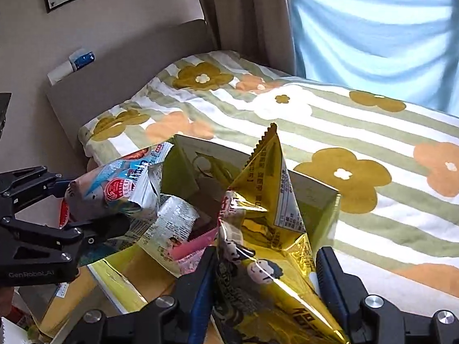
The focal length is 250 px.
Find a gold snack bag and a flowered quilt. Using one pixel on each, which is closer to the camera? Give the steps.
Gold snack bag: at (279, 332), depth ≈ 8.2 cm
Flowered quilt: at (442, 225), depth ≈ 56.8 cm
Comparison: 8.2 < 56.8
Closer to the camera: gold snack bag
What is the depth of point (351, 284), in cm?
8.6
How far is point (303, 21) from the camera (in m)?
1.231
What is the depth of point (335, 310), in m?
0.078
